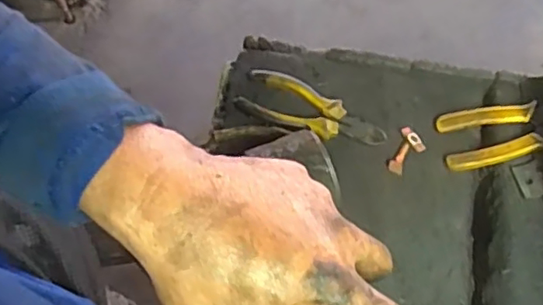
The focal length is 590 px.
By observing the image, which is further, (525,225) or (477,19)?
(477,19)

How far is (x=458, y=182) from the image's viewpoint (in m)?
0.598

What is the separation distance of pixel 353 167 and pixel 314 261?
13.62 inches

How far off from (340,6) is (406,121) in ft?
3.782

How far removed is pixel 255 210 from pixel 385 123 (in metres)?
0.370

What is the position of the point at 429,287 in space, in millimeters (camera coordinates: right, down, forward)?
(150, 126, 560)

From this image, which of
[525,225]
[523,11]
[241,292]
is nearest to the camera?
[241,292]

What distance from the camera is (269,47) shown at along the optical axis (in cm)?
66.1

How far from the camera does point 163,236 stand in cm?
26.9

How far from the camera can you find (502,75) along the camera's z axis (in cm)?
63.2

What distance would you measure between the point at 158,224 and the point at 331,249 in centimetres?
8.0

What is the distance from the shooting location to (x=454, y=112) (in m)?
0.612

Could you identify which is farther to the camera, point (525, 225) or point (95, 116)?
point (525, 225)

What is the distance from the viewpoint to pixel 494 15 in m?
1.724

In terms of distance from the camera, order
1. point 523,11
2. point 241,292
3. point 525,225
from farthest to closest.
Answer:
point 523,11, point 525,225, point 241,292

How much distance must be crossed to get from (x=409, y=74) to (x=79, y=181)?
0.450 meters

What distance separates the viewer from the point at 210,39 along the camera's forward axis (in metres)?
1.678

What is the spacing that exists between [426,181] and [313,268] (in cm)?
35.8

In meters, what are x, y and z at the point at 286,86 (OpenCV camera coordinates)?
(0.017, -0.071, 0.632)

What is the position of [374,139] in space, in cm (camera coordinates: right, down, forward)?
(10.9, -1.5, 61.8)

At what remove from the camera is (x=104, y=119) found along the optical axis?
0.920ft

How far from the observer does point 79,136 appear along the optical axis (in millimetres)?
275
